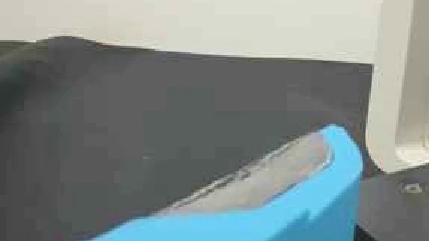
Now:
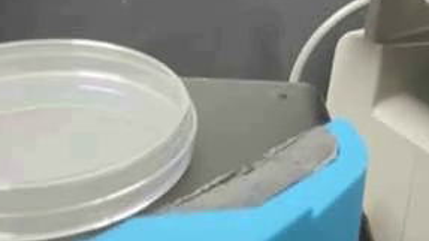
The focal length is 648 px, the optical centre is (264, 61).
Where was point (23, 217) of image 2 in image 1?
out of view
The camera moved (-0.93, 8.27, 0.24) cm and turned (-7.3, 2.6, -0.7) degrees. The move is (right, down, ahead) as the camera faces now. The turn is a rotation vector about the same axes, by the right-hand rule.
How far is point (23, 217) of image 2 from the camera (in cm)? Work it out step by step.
Match in image 1: out of view, so can't triangulate
Depth by eye ~ 16.7 cm
